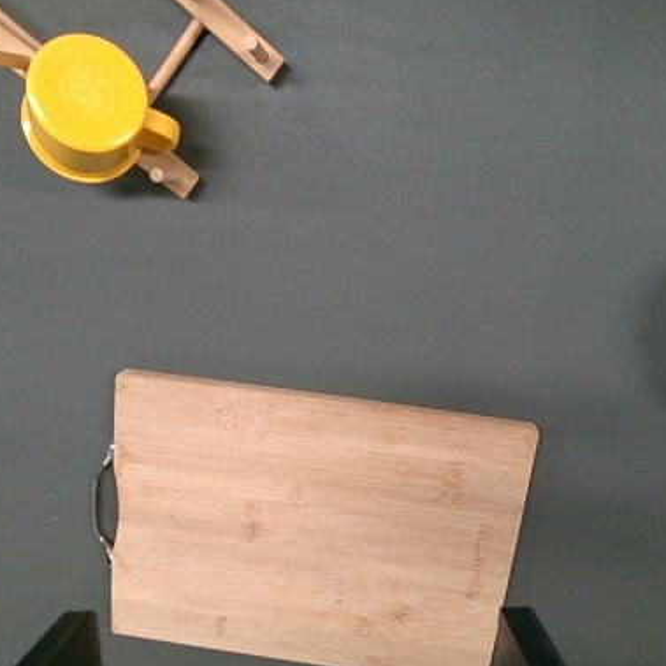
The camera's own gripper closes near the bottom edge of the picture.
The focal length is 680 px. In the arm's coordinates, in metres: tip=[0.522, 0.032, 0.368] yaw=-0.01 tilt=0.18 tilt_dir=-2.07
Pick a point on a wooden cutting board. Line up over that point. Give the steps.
Wooden cutting board: pixel (297, 528)
Where the gripper would land: (370, 359)
Offset right in the picture ≈ -0.061 m
Offset up in the picture ≈ -0.138 m
Picture right, in the arm's axes = (cos(yaw), sin(yaw)) = (cos(-0.01), sin(-0.01)) = (1.000, -0.010)
Picture up, in the arm's axes = (-sin(yaw), cos(yaw)) = (0.010, 1.000)
Move = offset right * picture right + offset up * picture up = -0.061 * (1.000, -0.010) + (-0.138) * (0.010, 1.000) = (-0.062, -0.137) m
Goal = tip + move = (0.522, 0.032) + (-0.062, -0.137) = (0.460, -0.105) m
Length of the move = sqrt((-0.062)^2 + (-0.137)^2) = 0.150 m
Lined up before moving (within 0.02 m)? 0.150 >= 0.02, so no
